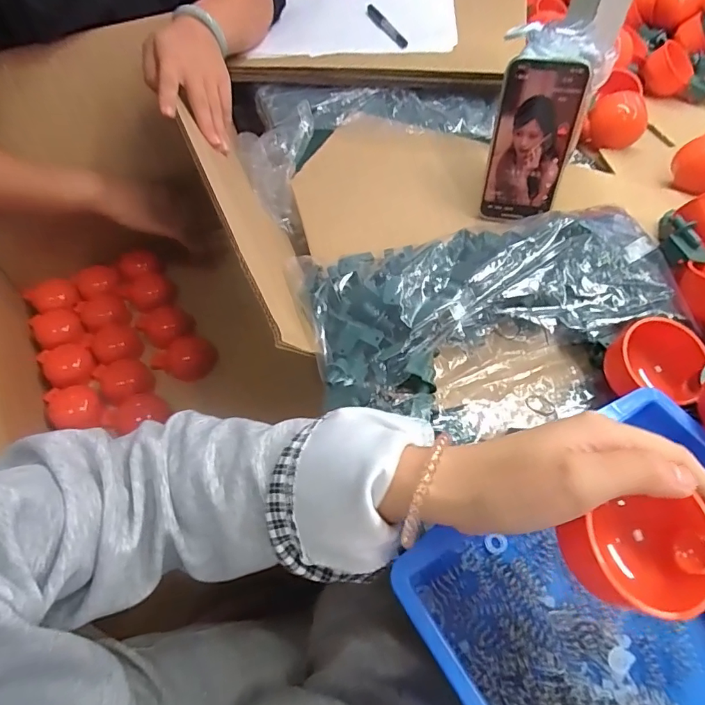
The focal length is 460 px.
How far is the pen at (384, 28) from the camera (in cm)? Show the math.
Opposite edges: (366, 7), (406, 47)
True size parallel to the image plane ≈ 8.3 cm
Size in the image = √((406 − 366)² + (47 − 7)²) = 57 px
Distance = focal length × true size ÷ size in the image = 460 × 8.3 ÷ 57 = 67.0 cm
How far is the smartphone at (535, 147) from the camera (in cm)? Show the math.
Opposite edges: (553, 59), (518, 219)
True size parallel to the image plane ≈ 15.9 cm
Size in the image = √((553 − 518)² + (219 − 59)²) = 164 px
Distance = focal length × true size ÷ size in the image = 460 × 15.9 ÷ 164 = 44.6 cm
